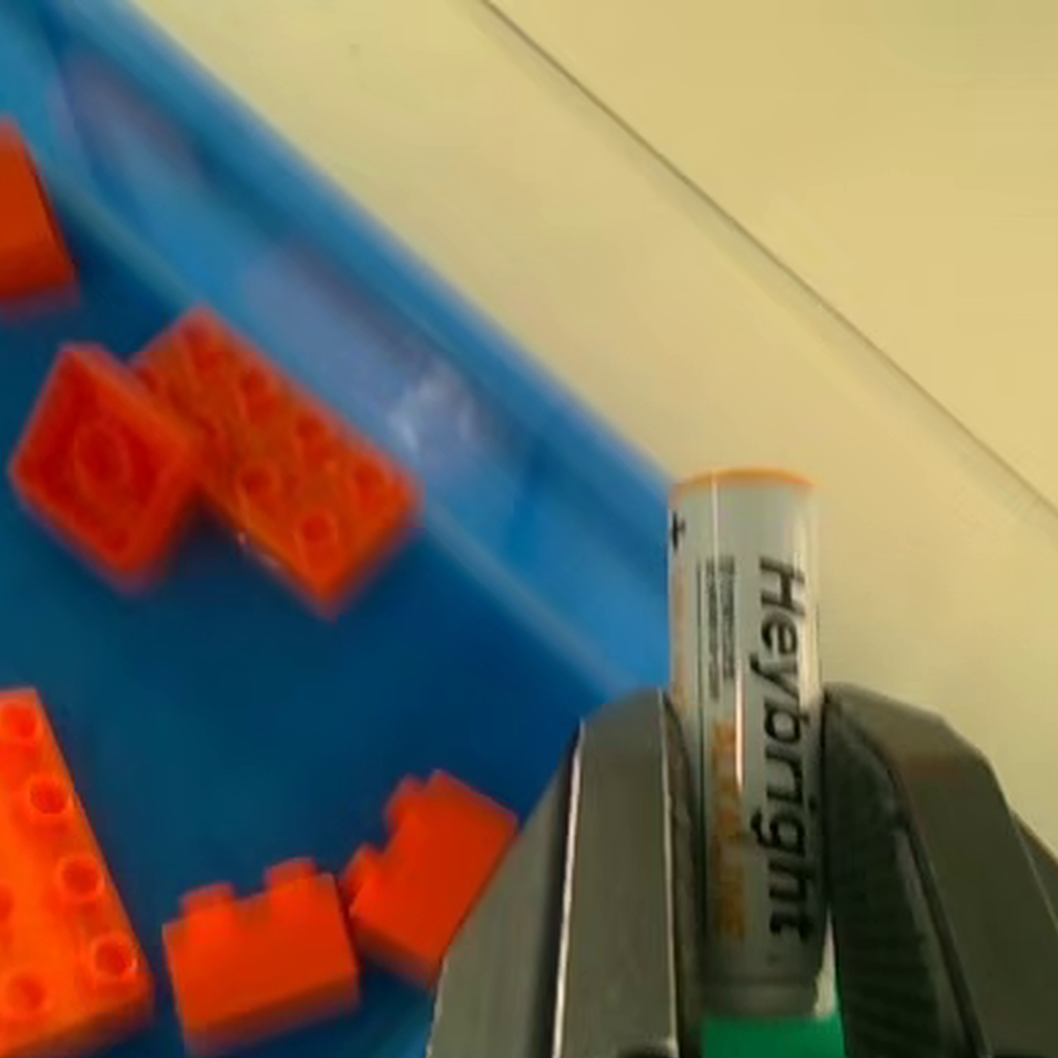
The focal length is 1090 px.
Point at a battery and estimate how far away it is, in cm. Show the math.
Position in the image: (746, 666)
Edge pixels: (740, 470), (753, 1014)
Size in pixels = sqrt((753 - 740)**2 + (1014 - 470)**2) = 544 px
Physical size ~ 4.6 cm
Distance from the camera = focal length * physical size / size in pixels = 1090 * 4.6 / 544 = 9.2 cm
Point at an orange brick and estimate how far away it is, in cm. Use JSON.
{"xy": [37, 968], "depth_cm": 17.5}
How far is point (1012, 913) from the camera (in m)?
0.065
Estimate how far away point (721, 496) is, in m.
0.096
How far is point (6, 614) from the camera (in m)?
0.208
